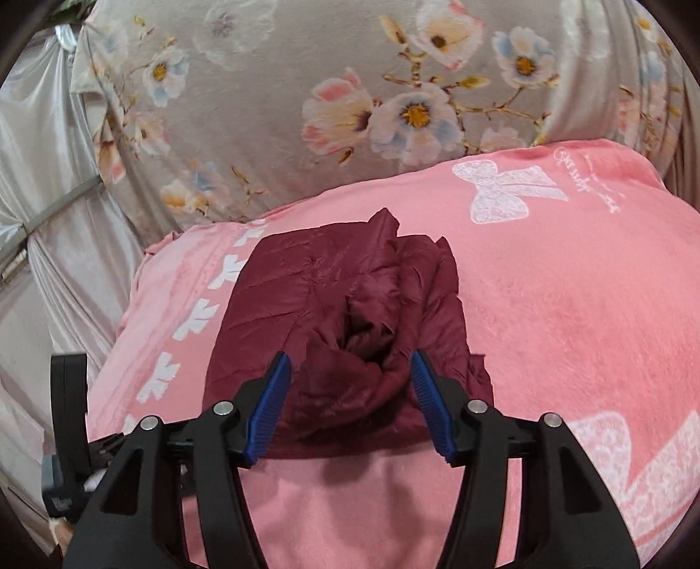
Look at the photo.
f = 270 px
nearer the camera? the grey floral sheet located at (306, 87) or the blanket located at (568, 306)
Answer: blanket
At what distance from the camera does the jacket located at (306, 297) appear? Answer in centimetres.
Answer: 24.5
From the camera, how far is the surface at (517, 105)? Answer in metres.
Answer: 0.427
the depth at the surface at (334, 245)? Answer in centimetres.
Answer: 28.9
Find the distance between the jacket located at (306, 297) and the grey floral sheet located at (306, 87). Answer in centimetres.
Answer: 47.6
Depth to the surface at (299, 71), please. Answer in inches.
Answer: 16.6
